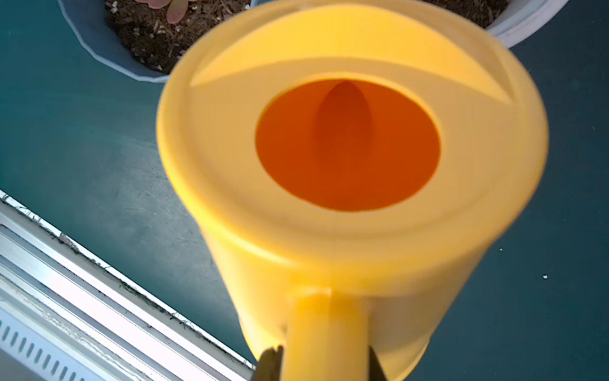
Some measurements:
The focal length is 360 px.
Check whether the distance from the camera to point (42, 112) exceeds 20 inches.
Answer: No.
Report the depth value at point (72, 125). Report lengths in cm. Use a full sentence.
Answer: From the lens, point (72, 125) is about 37.1 centimeters away.
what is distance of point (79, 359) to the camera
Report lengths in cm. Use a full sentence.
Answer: Point (79, 359) lies at roughly 40.4 centimeters from the camera.
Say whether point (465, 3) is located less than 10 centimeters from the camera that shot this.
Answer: No.
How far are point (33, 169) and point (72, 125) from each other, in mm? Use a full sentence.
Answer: Measured point to point, point (33, 169) and point (72, 125) are 64 millimeters apart.
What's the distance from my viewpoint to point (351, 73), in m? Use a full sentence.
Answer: From the viewpoint of this photo, point (351, 73) is 0.088 meters away.
